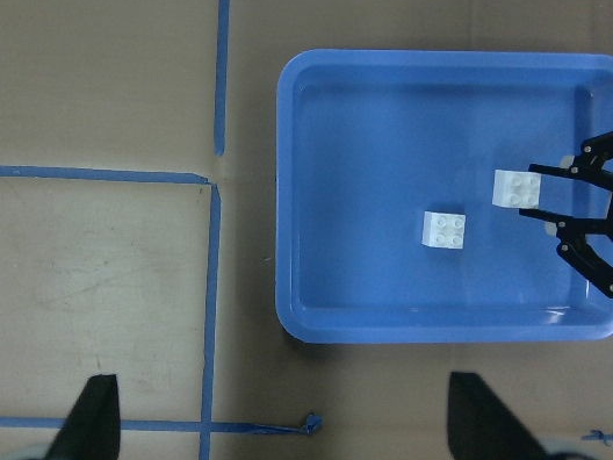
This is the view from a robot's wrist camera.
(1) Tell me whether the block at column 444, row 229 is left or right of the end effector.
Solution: right
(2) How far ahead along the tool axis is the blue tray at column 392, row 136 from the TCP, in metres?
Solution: 0.364m
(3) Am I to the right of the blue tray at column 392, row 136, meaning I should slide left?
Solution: no
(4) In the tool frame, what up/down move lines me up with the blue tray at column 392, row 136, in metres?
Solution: 0.067m up
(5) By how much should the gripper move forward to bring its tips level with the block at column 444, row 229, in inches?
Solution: 13.3in
